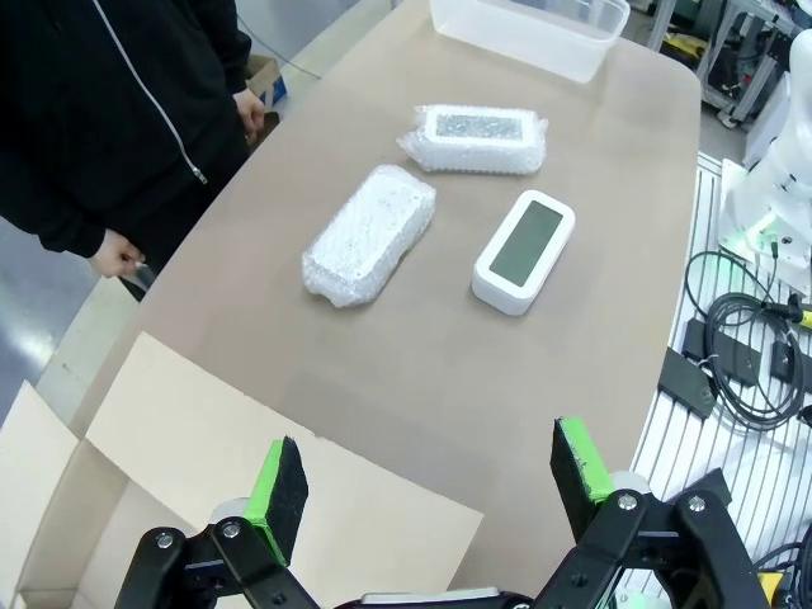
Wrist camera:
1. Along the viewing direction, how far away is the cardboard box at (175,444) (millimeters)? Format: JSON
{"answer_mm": 342}
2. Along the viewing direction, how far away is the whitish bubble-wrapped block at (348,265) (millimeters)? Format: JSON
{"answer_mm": 468}
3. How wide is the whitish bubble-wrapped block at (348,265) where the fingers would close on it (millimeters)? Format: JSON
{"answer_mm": 85}
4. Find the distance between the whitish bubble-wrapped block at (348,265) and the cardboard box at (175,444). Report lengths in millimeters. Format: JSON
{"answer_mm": 243}
